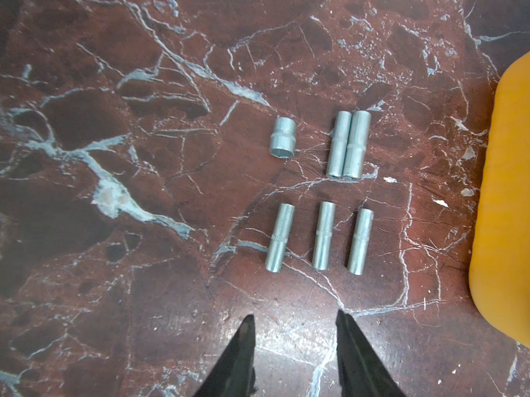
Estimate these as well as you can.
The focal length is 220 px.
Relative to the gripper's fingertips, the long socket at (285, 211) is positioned zero inches left, zero inches up and three inches forward.
